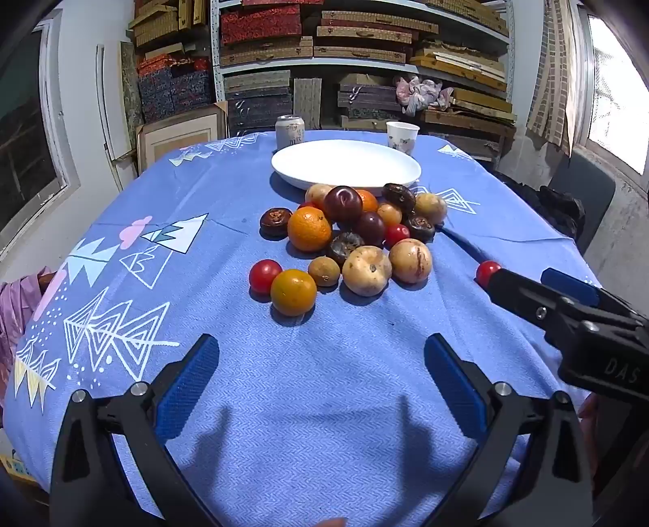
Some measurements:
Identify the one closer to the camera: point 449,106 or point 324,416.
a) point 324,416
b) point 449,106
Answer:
a) point 324,416
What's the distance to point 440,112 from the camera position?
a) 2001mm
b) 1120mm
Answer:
b) 1120mm
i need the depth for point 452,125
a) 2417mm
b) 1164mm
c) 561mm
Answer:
b) 1164mm
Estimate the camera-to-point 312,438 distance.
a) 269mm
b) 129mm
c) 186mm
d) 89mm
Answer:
b) 129mm
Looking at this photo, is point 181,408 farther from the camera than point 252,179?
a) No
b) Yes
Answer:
a) No
